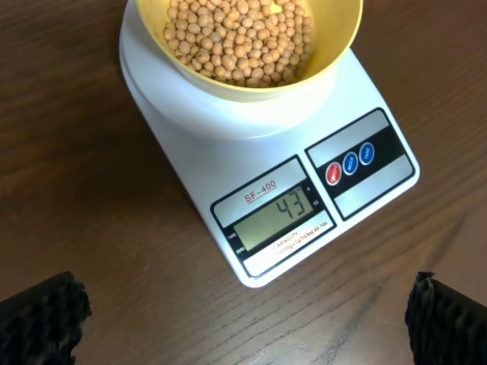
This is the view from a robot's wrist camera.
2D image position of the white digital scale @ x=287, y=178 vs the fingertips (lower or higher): higher
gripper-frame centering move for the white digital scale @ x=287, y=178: 25 mm right; 25 mm down
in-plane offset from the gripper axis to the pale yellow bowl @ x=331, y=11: 49 mm right; 74 mm up
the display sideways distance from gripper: 19 mm right
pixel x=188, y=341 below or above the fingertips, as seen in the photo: below
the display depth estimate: 219 mm
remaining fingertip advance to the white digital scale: 128 mm
